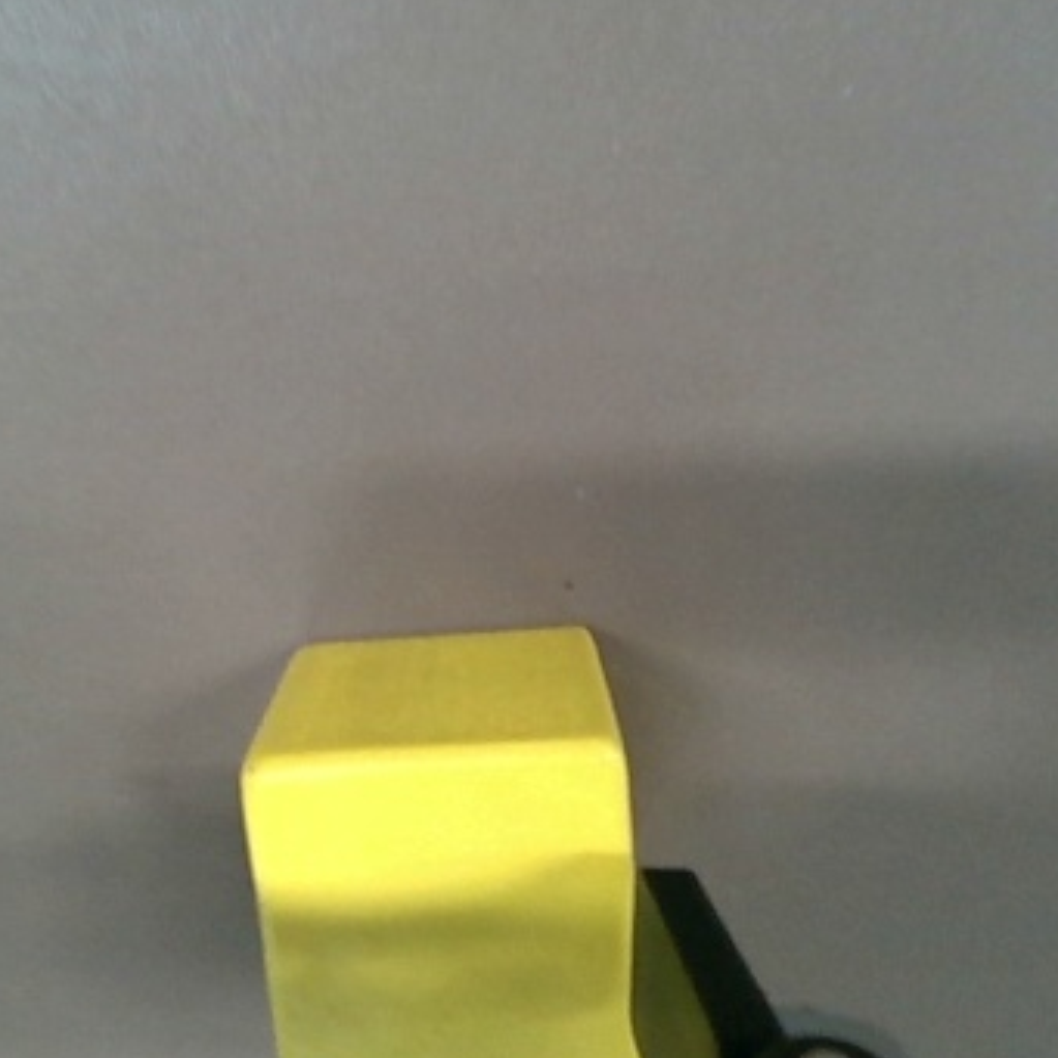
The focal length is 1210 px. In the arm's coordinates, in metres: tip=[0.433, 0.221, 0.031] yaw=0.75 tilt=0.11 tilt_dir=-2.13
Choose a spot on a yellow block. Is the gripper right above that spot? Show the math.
Yellow block: at (451, 907)
Where the gripper would land: (291, 898)
Error right in the image ≈ 0.022 m
Error up in the image ≈ 0.006 m
Image right, in the arm's axes = (cos(yaw), sin(yaw)) = (cos(0.75), sin(0.75)) = (0.732, 0.682)
Image up, in the arm's axes = (-sin(yaw), cos(yaw)) = (-0.682, 0.732)
Move = error right * image right + error up * image up = 0.022 * (0.732, 0.682) + 0.006 * (-0.682, 0.732) = (0.012, 0.019) m
Goal = tip + move = (0.433, 0.221) + (0.012, 0.019) = (0.445, 0.240) m
Distance to move = sqrt(0.012^2 + 0.019^2) = 0.022 m
Lined up (within 0.02 m)? 0.022 >= 0.02, so no
